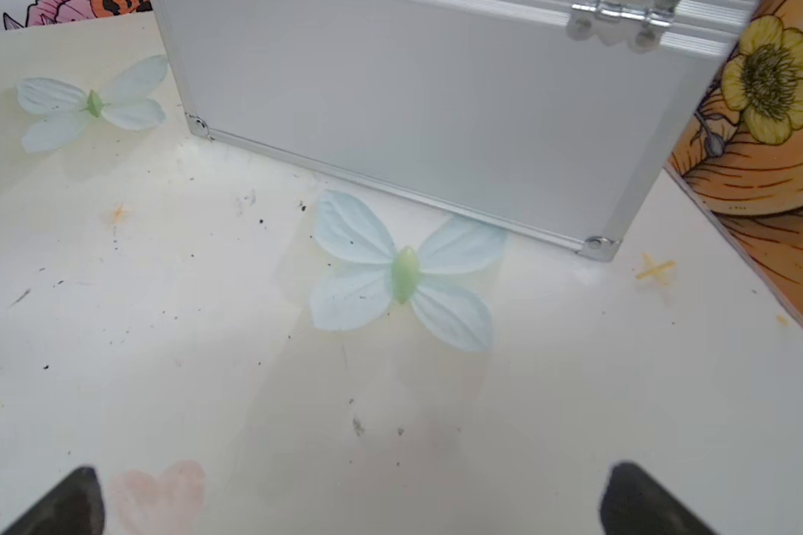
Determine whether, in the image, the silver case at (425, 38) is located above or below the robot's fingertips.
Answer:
above
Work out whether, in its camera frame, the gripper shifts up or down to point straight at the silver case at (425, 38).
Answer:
up
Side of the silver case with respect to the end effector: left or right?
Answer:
right
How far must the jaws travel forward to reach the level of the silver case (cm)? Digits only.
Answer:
16.0
